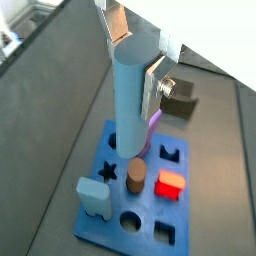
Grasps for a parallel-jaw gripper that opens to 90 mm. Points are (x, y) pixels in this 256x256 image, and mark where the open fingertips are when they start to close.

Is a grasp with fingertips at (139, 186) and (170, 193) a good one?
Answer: No

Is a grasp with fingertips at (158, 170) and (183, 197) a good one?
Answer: Yes

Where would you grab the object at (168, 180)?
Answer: [[149, 183], [187, 190]]

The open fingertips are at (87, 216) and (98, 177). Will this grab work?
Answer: Yes

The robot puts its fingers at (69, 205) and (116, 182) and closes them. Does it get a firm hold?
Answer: Yes

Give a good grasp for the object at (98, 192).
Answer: [[70, 197], [121, 195]]

